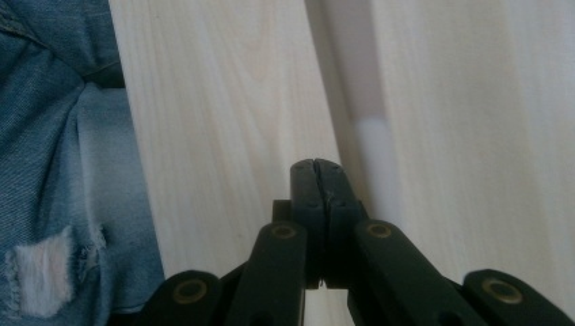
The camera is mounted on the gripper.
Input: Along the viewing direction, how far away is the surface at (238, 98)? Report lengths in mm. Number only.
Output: 146
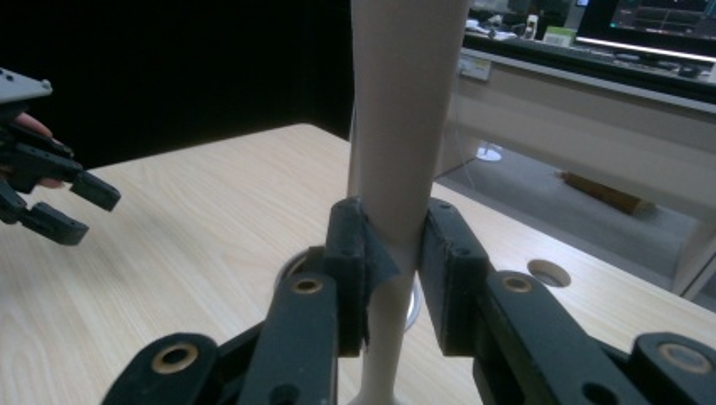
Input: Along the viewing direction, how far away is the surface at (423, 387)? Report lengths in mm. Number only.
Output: 294
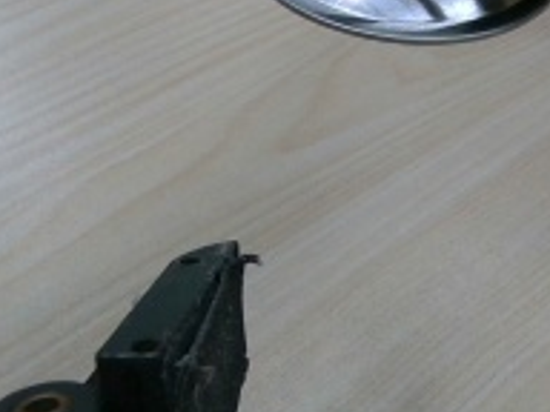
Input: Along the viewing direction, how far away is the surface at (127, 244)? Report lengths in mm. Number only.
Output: 190
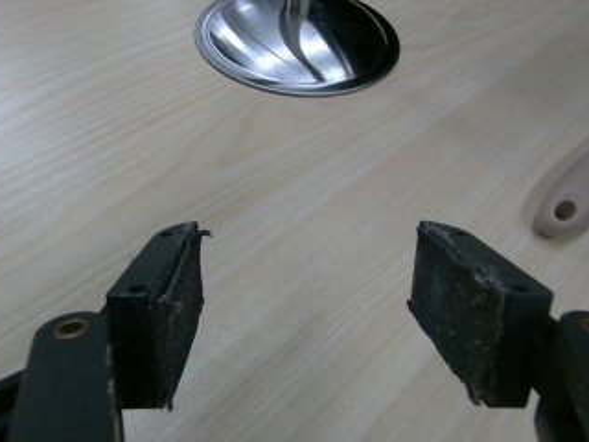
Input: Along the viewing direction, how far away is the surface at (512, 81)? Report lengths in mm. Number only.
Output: 287
